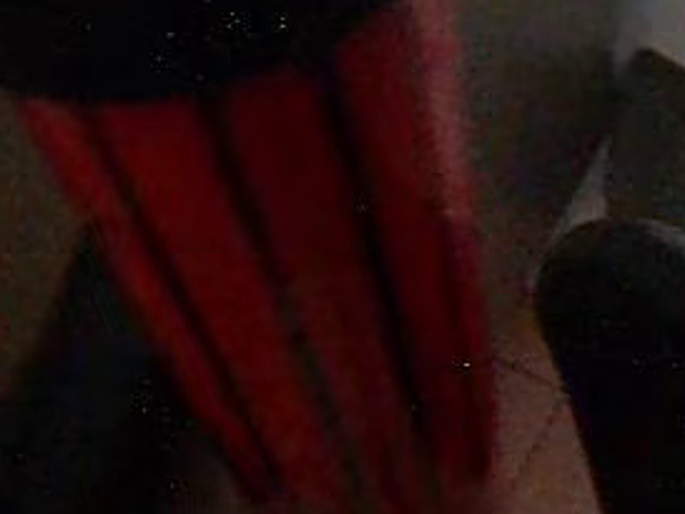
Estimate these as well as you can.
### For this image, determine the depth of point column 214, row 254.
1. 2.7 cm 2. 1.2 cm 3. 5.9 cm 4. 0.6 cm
3

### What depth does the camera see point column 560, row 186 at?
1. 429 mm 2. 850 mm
2

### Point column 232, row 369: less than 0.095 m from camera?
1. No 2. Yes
2

